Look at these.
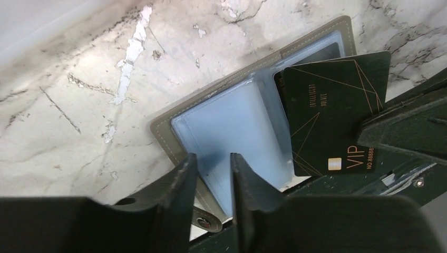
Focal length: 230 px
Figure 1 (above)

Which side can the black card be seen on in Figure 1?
Right
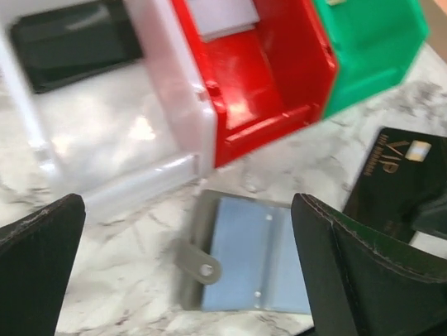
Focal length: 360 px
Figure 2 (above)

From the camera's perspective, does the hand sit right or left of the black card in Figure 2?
Left
